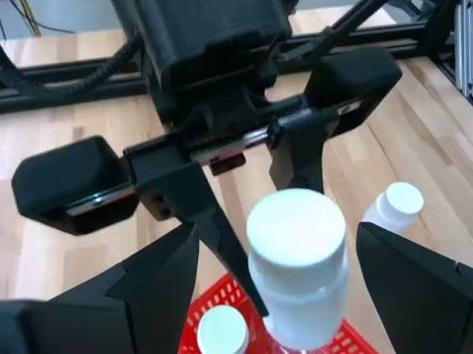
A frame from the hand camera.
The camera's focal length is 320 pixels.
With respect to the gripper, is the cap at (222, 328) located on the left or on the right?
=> It's left for the cap at (222, 328).
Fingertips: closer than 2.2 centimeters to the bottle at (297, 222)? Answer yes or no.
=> yes
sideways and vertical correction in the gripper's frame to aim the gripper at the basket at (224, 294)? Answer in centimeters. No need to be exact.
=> It's 3 centimeters to the left and 12 centimeters down in the gripper's frame.
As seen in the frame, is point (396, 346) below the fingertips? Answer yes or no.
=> Yes.
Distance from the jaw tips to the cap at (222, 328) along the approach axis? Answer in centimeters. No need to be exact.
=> About 8 centimeters.
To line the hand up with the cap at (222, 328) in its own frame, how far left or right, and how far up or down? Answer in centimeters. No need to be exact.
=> The alignment correction needed for the cap at (222, 328) in the gripper's own frame is 3 centimeters to the left and 13 centimeters down.
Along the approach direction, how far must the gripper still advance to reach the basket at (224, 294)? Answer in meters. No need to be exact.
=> 0.12 meters in the pointing direction.
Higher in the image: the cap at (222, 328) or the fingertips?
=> In the image, the fingertips appear higher than the cap at (222, 328).
